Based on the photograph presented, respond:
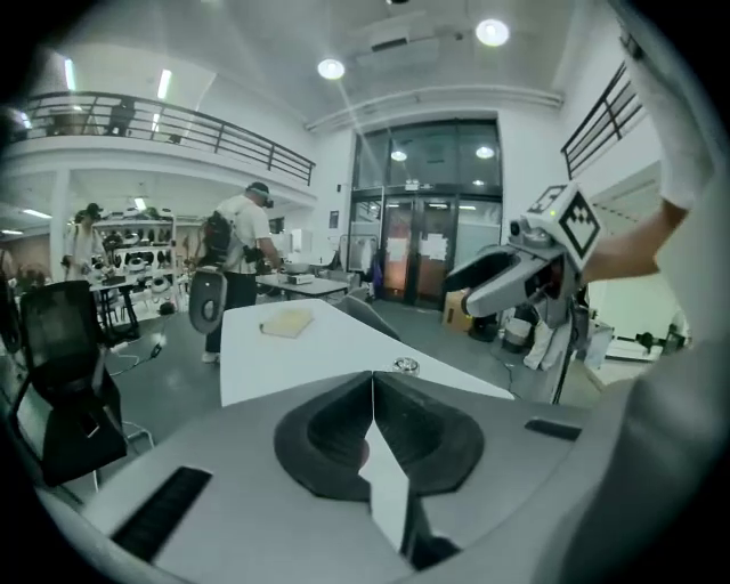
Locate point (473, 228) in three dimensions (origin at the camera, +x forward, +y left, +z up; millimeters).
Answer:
(2903, -2032, 1199)

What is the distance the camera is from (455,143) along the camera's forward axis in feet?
8.85

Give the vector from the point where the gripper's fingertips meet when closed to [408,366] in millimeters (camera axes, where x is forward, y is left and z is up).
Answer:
(182, -65, -85)

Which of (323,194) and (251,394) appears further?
(323,194)

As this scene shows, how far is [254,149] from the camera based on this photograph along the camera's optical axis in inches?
100.95

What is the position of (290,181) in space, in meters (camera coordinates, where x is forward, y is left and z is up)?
(3.327, 1.778, 2.482)

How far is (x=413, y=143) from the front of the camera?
3.06 meters

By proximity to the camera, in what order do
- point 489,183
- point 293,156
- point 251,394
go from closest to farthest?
1. point 251,394
2. point 489,183
3. point 293,156

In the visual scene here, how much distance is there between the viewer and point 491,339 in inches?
86.63

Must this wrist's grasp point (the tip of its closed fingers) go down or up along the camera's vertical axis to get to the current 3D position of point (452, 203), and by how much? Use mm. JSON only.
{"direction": "up", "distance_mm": 1789}

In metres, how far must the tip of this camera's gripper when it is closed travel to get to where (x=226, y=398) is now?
0.43

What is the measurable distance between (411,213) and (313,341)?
3.48 metres

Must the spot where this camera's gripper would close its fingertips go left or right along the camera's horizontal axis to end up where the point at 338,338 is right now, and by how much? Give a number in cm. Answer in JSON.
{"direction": "left", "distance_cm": 12.4}

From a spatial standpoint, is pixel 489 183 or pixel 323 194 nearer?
pixel 489 183

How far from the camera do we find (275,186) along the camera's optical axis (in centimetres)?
313.0

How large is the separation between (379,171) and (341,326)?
4.04 metres

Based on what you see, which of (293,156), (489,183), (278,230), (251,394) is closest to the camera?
(251,394)

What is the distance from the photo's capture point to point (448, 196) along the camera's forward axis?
3.01m

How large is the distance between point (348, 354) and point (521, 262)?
519 mm

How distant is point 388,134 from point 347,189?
174.1 centimetres

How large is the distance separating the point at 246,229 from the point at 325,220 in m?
3.27

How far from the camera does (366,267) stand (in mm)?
3739

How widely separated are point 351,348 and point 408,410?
0.53 metres

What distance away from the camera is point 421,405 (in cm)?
6.8

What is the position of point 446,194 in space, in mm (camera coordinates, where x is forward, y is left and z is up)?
(3012, -1567, 1938)

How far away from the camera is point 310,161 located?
374.7 centimetres

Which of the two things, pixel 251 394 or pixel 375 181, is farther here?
pixel 375 181
